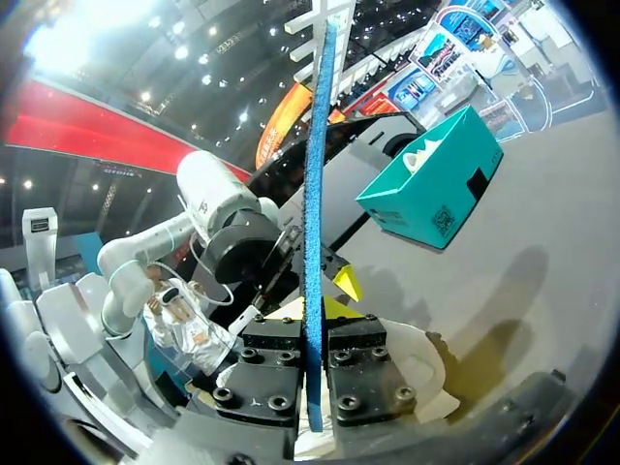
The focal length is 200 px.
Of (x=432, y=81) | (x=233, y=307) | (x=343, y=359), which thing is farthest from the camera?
(x=432, y=81)

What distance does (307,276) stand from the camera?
8.3 cm

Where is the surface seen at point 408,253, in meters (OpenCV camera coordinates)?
(0.210, 0.068, 0.422)

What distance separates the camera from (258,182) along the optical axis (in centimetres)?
265.3

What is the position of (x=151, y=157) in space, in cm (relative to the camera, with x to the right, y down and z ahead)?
(-431.9, -174.4, 398.3)

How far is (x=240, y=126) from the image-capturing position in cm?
546.6

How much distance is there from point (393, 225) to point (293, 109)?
6.192 m

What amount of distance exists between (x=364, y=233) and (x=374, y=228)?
0.059 m

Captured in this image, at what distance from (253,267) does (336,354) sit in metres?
0.187

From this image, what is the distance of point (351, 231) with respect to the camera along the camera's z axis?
2.682 m

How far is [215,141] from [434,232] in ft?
21.386

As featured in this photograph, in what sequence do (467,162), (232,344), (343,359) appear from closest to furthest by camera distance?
(343,359)
(467,162)
(232,344)

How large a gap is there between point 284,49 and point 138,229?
7.148m

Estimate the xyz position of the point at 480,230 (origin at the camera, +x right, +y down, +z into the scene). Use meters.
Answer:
(0.275, 0.012, 0.259)

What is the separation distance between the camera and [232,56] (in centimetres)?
357.7

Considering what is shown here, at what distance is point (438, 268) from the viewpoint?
294 mm

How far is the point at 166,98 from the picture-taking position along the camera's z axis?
10.978 ft

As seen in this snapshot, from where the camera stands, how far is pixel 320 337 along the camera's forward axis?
78 millimetres

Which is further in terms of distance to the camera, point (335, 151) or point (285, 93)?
point (285, 93)

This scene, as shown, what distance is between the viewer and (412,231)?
0.398m

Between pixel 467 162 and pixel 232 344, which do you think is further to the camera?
pixel 232 344

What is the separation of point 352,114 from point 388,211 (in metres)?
6.541

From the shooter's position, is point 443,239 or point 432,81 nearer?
point 443,239
